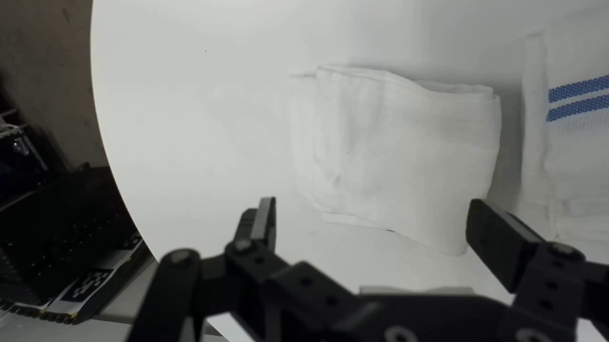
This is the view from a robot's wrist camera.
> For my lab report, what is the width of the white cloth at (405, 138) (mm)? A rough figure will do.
around 185mm
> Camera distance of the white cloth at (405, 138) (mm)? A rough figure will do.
around 289mm
